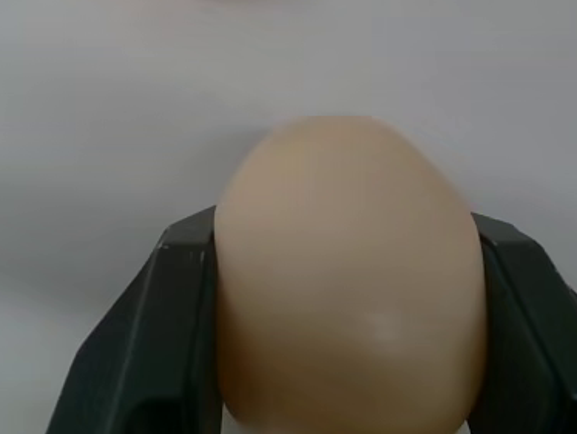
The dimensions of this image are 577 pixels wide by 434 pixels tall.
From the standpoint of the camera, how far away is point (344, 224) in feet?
0.239

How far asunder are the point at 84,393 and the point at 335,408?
0.028 metres

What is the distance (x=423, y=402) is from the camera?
0.070 metres

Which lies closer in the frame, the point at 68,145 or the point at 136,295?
the point at 136,295

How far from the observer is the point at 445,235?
0.247 ft

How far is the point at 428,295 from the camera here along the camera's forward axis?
7.1 centimetres

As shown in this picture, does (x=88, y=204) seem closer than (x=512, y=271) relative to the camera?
No

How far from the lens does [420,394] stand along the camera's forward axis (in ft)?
0.229

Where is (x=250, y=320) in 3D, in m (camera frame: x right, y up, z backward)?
(-0.004, -0.012, -0.072)

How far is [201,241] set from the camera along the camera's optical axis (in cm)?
8.0

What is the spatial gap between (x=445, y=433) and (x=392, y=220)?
0.086ft

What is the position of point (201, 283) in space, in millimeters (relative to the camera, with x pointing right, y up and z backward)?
(-10, -8, -71)

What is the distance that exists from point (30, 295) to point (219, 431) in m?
0.037

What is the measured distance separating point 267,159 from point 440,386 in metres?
0.037

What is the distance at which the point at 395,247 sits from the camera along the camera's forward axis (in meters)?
0.072

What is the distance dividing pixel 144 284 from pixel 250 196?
1.8 cm

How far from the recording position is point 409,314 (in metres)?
0.070

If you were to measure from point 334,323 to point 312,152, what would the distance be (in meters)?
0.025

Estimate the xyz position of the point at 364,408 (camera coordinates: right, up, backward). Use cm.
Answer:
(0.9, -2.2, -7.0)

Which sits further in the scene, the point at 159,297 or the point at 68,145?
the point at 68,145

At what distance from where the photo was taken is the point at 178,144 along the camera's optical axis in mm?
100
